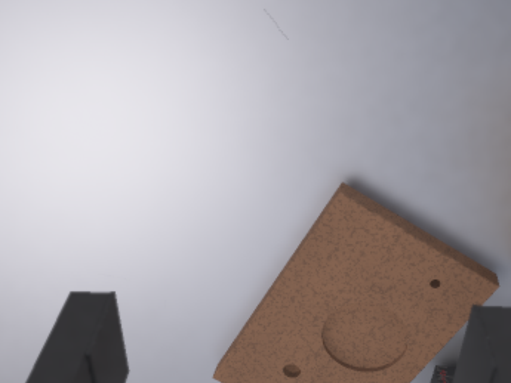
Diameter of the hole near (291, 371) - 0.009 meters
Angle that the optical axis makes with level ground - 63 degrees
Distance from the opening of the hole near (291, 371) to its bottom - 0.004 meters
